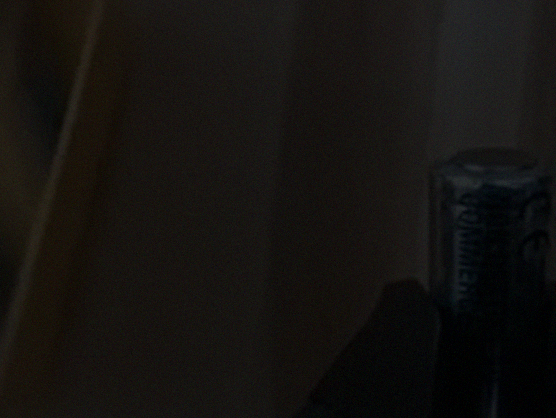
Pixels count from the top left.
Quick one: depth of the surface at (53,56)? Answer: 27.5 centimetres
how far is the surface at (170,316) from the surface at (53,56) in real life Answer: 8.4 centimetres
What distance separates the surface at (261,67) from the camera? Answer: 27.0 centimetres
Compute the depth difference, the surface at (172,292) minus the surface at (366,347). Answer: 18.1 centimetres
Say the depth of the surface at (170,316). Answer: 26.6 centimetres
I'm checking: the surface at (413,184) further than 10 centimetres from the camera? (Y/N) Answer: Y
